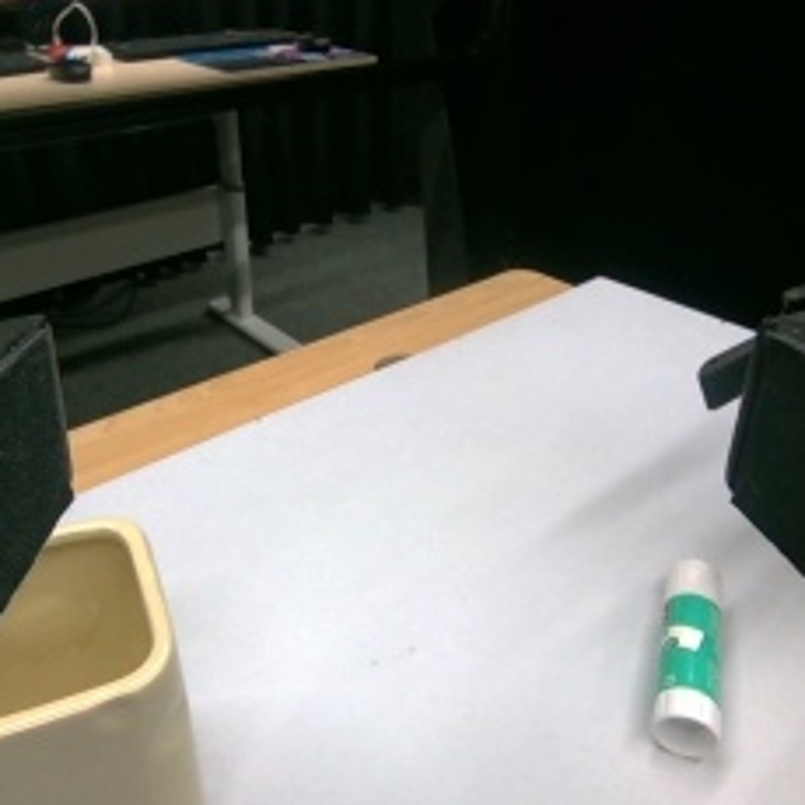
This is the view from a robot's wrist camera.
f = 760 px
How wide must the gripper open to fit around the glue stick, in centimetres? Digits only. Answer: 2.3
